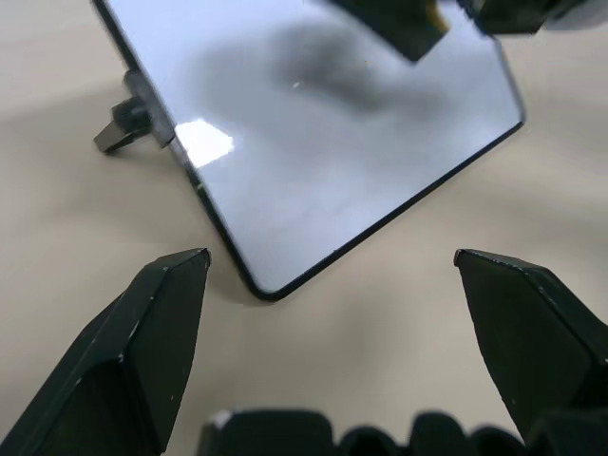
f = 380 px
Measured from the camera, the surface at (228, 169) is 174 millimeters away.
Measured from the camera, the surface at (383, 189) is 221 millimeters away.
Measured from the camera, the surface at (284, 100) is 192 millimeters away.
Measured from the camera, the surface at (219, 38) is 178 millimeters away.
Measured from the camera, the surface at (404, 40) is 144 millimeters away.
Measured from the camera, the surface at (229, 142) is 175 millimeters away.
